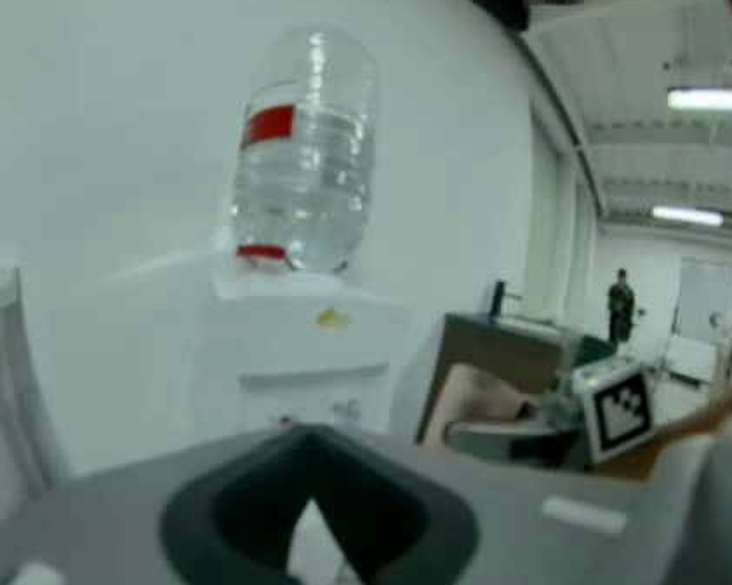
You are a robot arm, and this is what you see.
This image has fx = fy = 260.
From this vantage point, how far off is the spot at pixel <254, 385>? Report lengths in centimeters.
31.8 centimeters

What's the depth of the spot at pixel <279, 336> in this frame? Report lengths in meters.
0.307 meters

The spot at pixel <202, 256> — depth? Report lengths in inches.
20.5 inches

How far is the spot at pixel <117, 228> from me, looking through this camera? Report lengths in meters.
0.389 meters

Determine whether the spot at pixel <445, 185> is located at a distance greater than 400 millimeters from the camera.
Yes

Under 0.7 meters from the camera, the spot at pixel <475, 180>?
No

